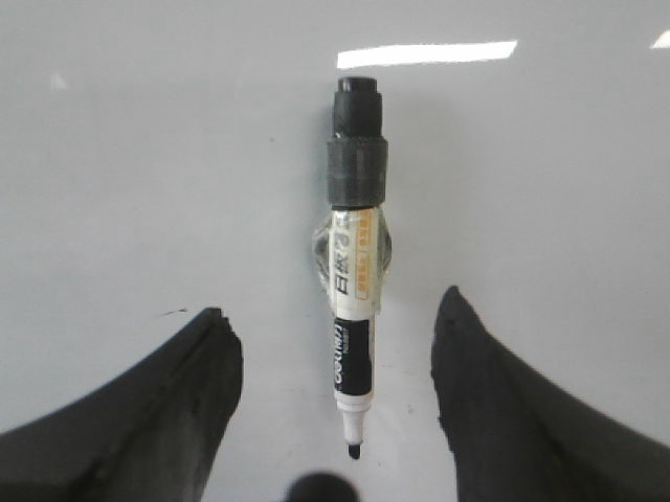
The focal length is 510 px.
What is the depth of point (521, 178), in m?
0.195
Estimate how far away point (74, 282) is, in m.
0.194
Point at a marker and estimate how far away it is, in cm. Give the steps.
Pixel: (352, 245)
Opposite edges: (352, 77), (352, 457)
Apparent size = 457 − 77 = 380 px
True size ≈ 13.8 cm
Distance from the camera = focal length × true size ÷ apparent size = 510 × 13.8 ÷ 380 = 18.5 cm
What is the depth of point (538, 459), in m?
0.074
